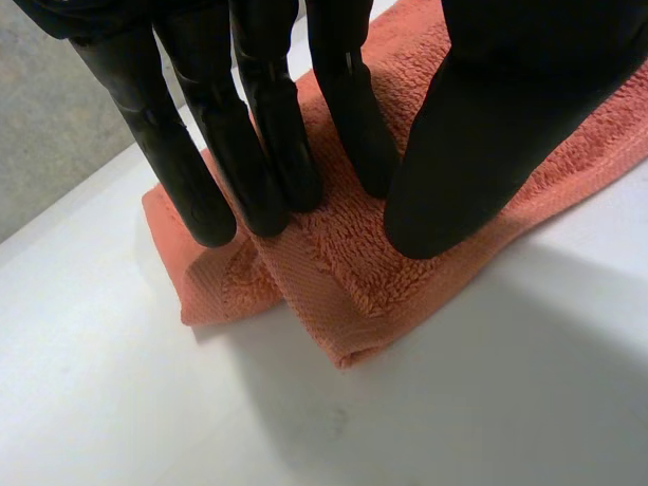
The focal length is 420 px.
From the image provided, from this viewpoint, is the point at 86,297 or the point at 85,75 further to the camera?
the point at 85,75

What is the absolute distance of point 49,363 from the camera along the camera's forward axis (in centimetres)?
19.7

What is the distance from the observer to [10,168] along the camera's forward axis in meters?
0.516

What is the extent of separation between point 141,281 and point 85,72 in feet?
1.441

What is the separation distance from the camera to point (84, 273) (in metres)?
0.259

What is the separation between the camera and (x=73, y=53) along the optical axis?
507 mm

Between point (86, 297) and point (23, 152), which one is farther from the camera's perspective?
point (23, 152)

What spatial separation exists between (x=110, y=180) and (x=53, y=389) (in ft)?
1.066

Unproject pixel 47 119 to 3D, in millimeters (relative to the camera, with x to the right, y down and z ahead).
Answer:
(-346, -154, 517)

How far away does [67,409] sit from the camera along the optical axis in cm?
16.4

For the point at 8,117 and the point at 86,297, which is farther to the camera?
the point at 8,117

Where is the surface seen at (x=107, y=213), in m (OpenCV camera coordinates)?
(-0.181, -0.024, 0.346)

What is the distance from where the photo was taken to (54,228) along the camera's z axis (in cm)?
40.6

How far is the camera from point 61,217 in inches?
17.18

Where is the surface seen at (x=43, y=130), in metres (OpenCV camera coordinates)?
(-0.351, -0.141, 0.519)

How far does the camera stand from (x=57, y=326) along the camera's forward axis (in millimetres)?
220

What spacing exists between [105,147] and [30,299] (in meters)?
0.335

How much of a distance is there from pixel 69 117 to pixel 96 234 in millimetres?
301

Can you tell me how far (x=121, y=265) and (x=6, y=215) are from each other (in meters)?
0.414

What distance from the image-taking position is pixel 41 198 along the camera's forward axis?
542 mm

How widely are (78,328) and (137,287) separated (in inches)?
1.42
